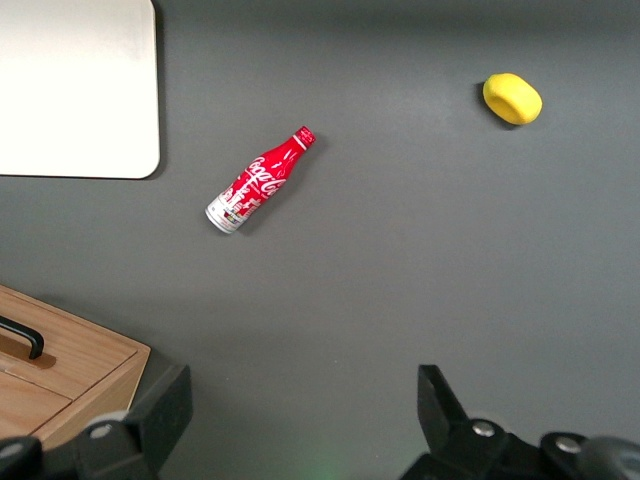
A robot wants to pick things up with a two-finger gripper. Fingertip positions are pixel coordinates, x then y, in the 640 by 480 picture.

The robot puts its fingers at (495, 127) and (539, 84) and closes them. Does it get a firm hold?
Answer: Yes

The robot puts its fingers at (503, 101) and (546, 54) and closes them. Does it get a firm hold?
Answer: No

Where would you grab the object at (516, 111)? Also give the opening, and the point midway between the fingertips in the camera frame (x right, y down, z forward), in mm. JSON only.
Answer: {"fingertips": [[488, 124], [531, 74]], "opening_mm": 89, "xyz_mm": [263, -200, 543]}

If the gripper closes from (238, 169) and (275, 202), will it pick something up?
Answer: Yes

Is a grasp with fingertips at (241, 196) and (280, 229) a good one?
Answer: No

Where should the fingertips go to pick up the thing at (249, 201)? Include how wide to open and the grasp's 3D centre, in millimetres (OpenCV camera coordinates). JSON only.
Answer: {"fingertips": [[247, 160], [281, 196]], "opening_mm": 72, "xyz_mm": [-88, -91, 564]}

